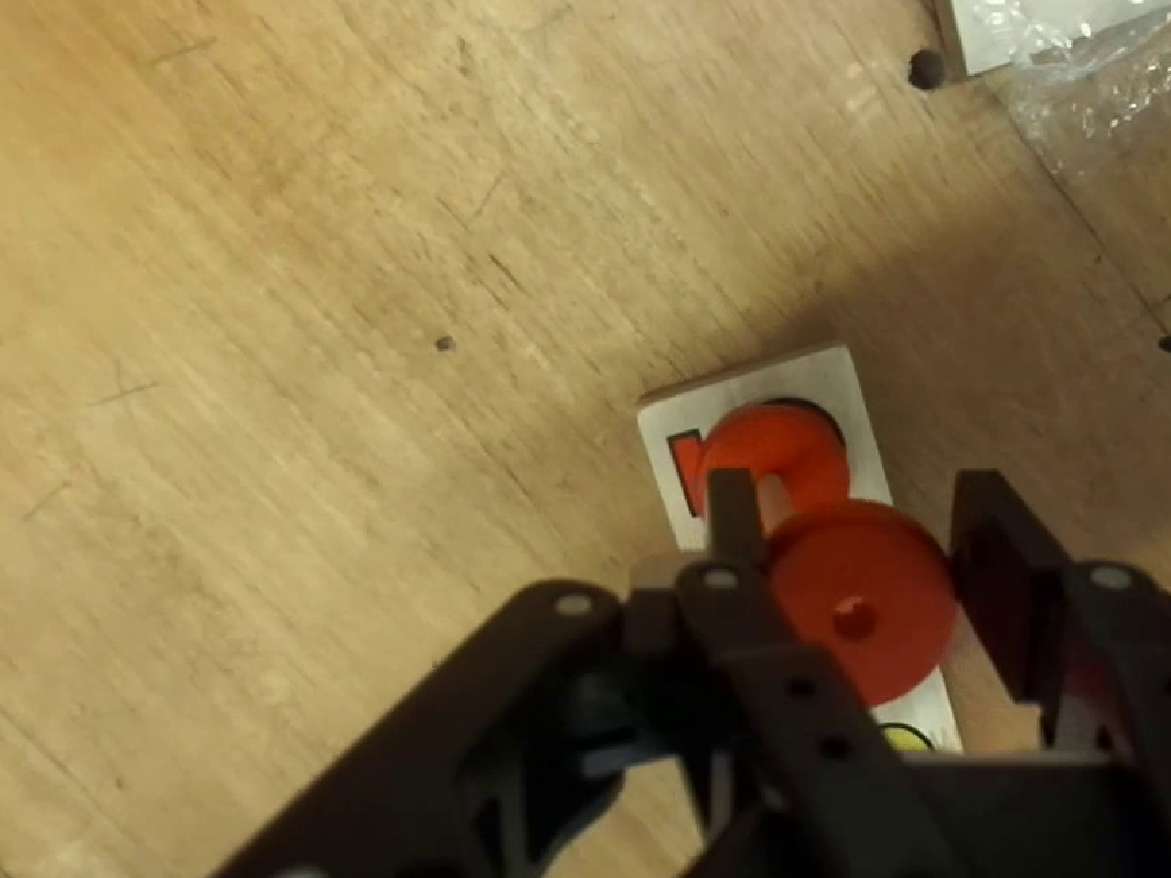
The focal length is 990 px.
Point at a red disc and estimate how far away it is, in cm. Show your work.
Location: (857, 559)
Endpoints: (795, 516), (939, 660)
Span in the image = sqrt((939 - 795)^2 + (660 - 516)^2) = 204 px
Actual span: about 3.2 cm
Distance from the camera = focal length * actual span / span in the image = 990 * 3.2 / 204 = 15.5 cm
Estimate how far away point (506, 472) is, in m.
0.254
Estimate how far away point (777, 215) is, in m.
0.239
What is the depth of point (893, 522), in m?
0.160
